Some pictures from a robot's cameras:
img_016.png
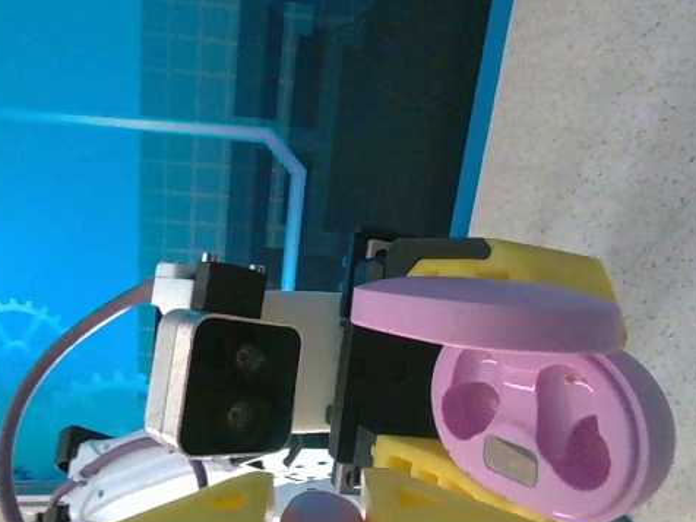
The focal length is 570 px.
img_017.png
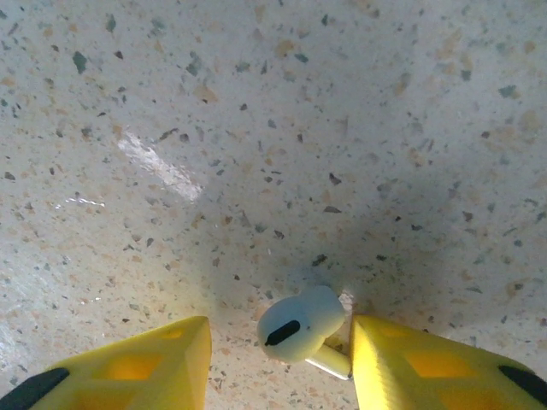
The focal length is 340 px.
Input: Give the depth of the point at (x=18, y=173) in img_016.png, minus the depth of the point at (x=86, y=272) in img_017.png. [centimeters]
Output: 56
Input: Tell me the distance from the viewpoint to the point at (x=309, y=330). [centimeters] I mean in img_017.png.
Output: 8
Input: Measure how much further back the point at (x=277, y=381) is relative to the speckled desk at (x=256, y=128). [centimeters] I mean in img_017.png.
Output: 3
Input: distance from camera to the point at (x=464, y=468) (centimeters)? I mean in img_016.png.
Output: 14
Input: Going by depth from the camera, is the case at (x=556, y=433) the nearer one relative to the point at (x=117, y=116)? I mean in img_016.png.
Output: yes
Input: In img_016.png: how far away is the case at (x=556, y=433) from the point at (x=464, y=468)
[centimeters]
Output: 3
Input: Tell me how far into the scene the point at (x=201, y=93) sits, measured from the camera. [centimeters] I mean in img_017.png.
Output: 7
